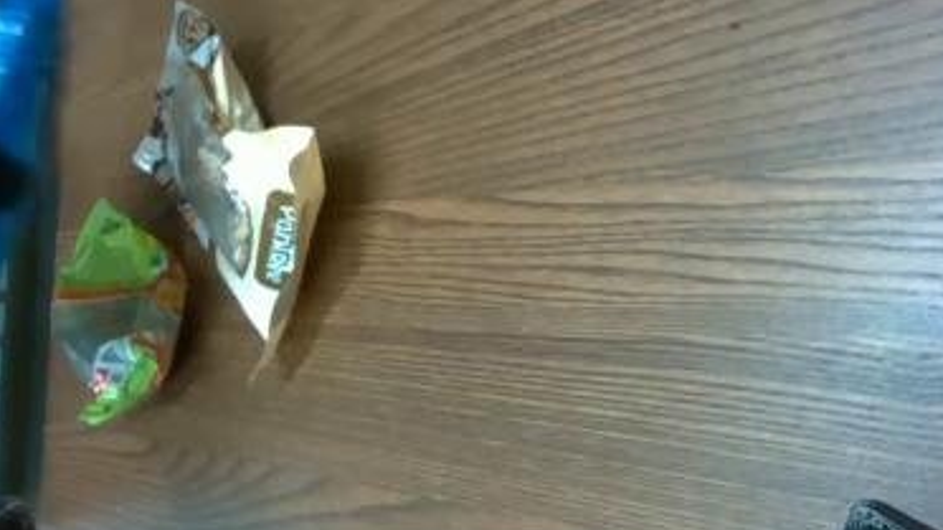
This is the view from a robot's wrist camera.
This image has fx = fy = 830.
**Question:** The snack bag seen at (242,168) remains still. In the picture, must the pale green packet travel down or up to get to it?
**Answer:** up

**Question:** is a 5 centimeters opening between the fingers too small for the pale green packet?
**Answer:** yes

